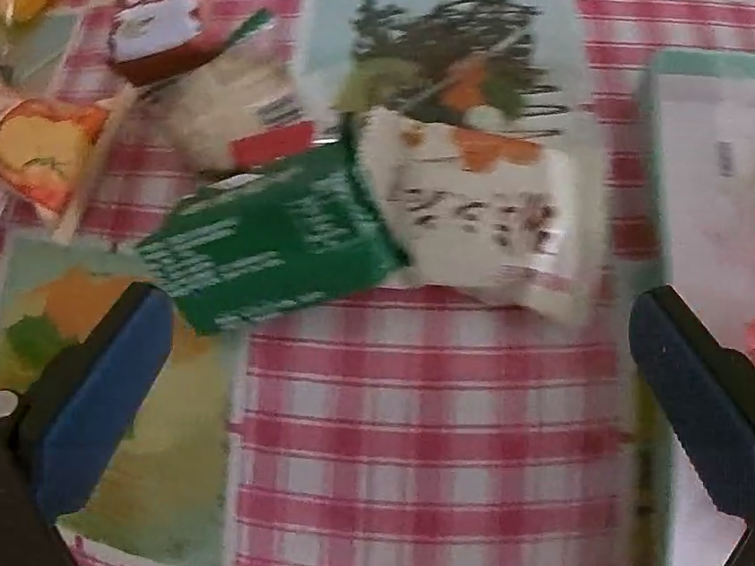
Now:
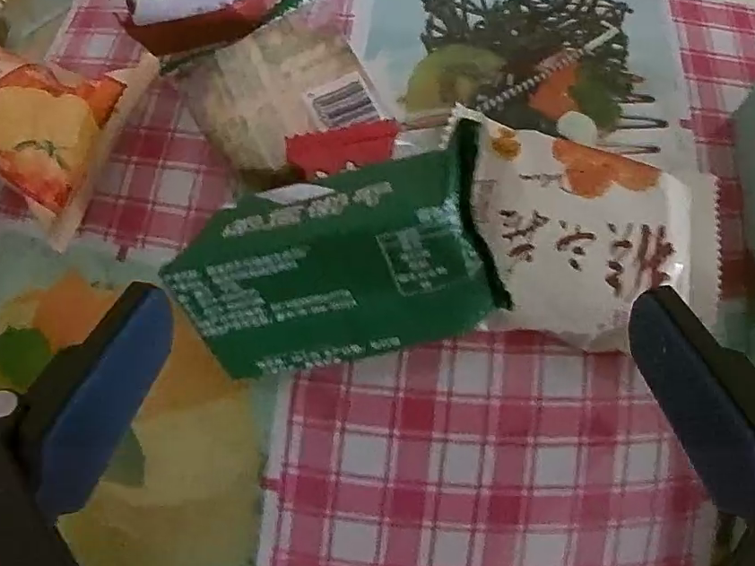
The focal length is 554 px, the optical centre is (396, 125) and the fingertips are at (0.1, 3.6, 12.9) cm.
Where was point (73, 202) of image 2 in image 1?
[73, 204]
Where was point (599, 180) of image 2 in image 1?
[489, 159]
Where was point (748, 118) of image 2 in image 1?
[645, 98]
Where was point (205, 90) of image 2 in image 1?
[172, 110]
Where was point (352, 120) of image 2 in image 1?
[283, 125]
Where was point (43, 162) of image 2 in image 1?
[47, 175]
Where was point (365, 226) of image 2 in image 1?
[279, 198]
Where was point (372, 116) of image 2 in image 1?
[297, 120]
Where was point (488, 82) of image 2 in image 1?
[407, 87]
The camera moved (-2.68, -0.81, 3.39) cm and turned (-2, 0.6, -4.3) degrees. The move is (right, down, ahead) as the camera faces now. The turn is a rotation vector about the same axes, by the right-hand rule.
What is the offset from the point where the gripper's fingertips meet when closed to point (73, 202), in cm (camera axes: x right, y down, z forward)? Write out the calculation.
Same point in image 1: (73, 204)
Lens distortion: large, but it mostly cancels out here
Without the rotation = (73, 204) rotated by (2, -0.6, 4.3) degrees = (62, 160)
Parallax in y = 160 - 202 = -42 px
Pixels from centre = 160 - 125 = 35 px
Depth = (focal length * move down - pixels from centre * move ahead) / parallax = (554 * (-0.81) - 35 * 3.39) / (-42) = (-448.74 - 118.65) / (-42) = -567.39 / (-42) = 13.5 cm
Right of the camera ~ -9.0 cm
Down from the camera ~ 2.1 cm
Offset = (right, down, depth) - fingertips = (-9.0, 2.1, 13.5) - (0.1, 3.6, 12.9) = (-9.1, -1.5, 0.6) cm
Would the fingertips close on that exact spot? no
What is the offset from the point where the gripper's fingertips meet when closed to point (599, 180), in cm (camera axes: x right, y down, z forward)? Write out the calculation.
Same point in image 1: (489, 159)
Lens distortion: too large to triangulate
Depth ~ 14.0 cm
Right of the camera ~ 5.4 cm
Down from the camera ~ 1.5 cm
Offset = (right, down, depth) - fingertips = (5.4, 1.5, 14.0) - (0.1, 3.6, 12.9) = (5.3, -2.1, 1.1) cm
Would the fingertips close on that exact spot? no
